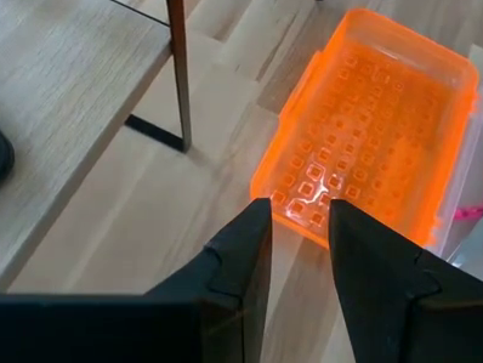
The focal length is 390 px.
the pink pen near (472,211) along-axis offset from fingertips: 19 centimetres
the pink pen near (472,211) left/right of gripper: right
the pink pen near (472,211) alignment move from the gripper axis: 16 centimetres right; 10 centimetres down
